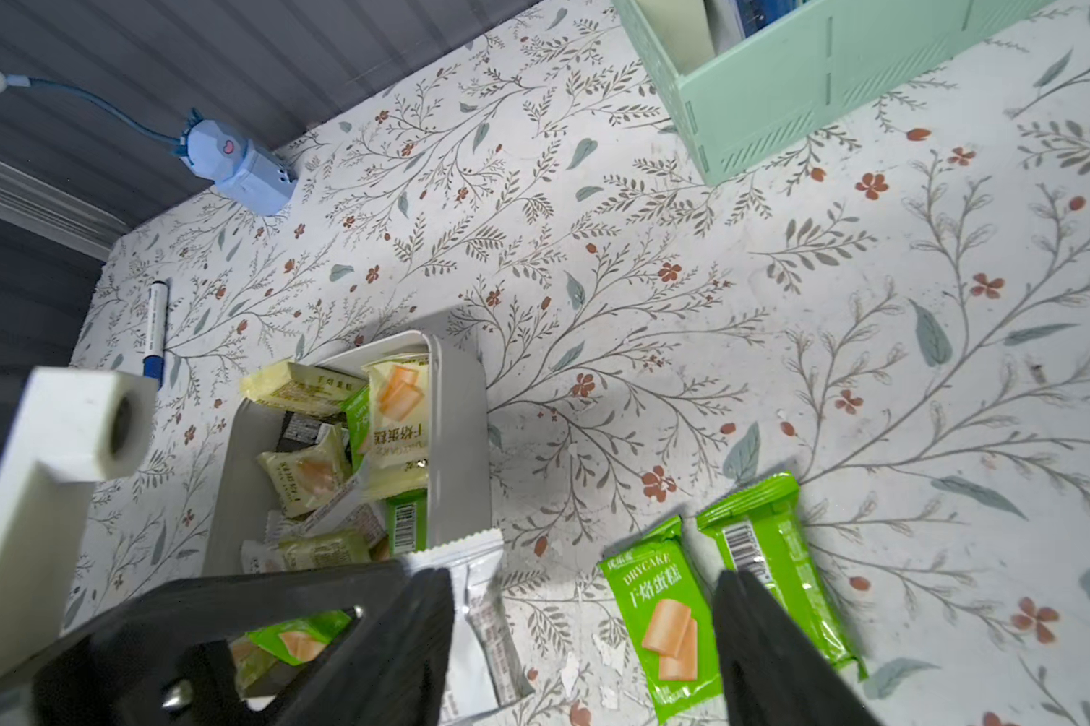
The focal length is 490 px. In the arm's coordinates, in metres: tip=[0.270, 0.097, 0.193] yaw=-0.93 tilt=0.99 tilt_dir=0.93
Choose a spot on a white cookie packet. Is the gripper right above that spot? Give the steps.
White cookie packet: at (480, 606)
Spot straight below the gripper: (738, 587)
Offset right in the image ~ -0.070 m
Offset up in the image ~ -0.005 m
Image right, in the arm's axes = (cos(yaw), sin(yaw)) = (cos(-0.93), sin(-0.93)) = (0.598, -0.802)
Image up, in the arm's axes = (-sin(yaw), cos(yaw)) = (0.802, 0.598)
Move = offset right * image right + offset up * image up = -0.070 * (0.598, -0.802) + (-0.005) * (0.802, 0.598) = (-0.046, 0.053) m
New position = tip + move = (0.270, 0.097) + (-0.046, 0.053) = (0.224, 0.150) m
Length of the move = sqrt((-0.046)**2 + 0.053**2) = 0.070 m
Lined up (within 0.02 m)? 0.070 >= 0.02, so no
